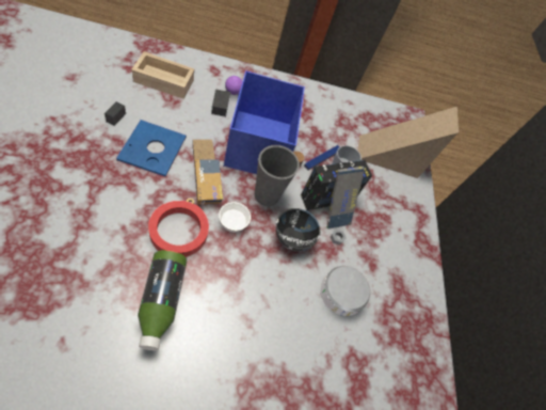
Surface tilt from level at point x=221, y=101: 1°
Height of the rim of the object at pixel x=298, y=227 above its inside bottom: 38 millimetres
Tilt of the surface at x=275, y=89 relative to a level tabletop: 90°
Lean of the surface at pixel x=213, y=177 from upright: 76°
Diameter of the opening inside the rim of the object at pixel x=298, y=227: 80 millimetres
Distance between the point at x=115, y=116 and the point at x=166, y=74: 180 millimetres
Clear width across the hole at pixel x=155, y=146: 34 millimetres
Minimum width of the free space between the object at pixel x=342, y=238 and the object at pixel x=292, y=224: 38 millimetres
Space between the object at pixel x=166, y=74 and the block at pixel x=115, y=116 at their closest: 90 millimetres
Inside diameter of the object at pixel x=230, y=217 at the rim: 56 millimetres
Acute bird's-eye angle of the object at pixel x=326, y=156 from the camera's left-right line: 39°
